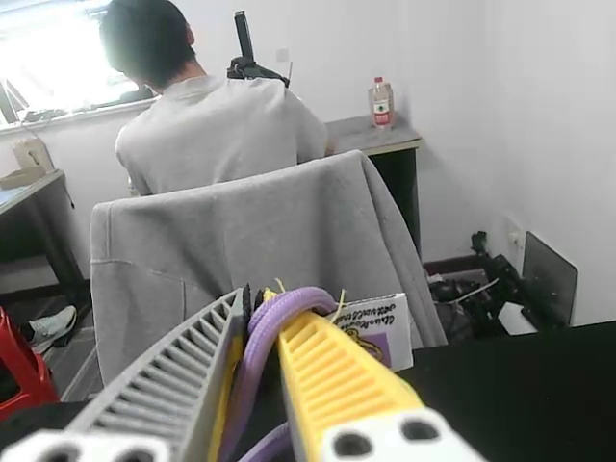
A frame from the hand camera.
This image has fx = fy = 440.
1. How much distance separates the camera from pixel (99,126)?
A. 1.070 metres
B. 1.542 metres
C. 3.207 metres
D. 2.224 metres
D
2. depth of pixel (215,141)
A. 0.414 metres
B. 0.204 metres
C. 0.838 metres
C
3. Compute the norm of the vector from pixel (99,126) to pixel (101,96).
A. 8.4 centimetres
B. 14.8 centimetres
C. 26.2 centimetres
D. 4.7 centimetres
B
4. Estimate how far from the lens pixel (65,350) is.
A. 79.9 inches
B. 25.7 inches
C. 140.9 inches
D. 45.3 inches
A
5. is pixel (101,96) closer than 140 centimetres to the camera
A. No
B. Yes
A
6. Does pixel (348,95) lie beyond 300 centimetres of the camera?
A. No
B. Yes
A
